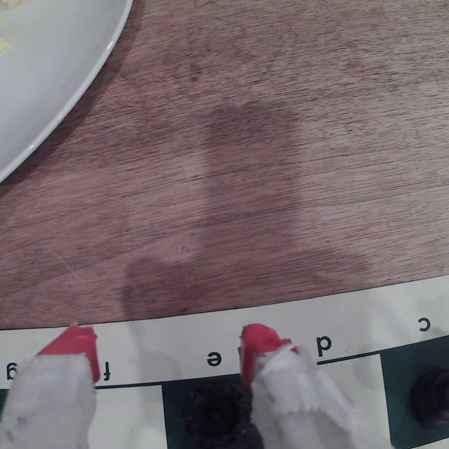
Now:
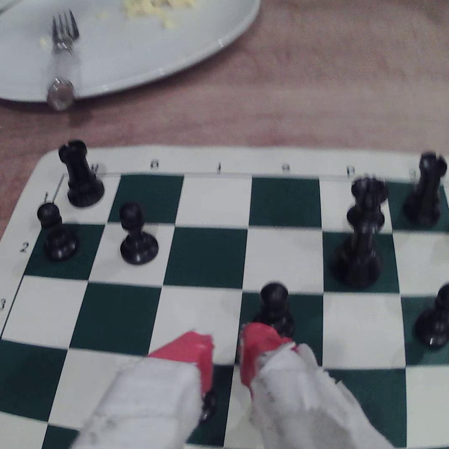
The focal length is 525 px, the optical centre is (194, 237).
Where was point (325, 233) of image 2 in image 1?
out of view
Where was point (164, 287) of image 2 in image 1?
out of view
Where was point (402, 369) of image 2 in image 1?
out of view
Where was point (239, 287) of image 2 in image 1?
out of view
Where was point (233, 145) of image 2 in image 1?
[123, 315]
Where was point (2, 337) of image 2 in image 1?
out of view
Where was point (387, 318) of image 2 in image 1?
out of view
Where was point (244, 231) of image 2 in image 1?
out of view
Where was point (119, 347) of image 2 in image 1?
out of view
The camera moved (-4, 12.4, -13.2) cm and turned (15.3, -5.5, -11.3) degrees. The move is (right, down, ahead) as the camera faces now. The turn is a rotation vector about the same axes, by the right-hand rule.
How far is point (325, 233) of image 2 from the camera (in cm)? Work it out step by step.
Same point in image 1: out of view, so can't triangulate
Estimated depth ≈ 25.1 cm
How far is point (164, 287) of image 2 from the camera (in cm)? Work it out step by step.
Same point in image 1: out of view, so can't triangulate
Estimated depth ≈ 24.1 cm
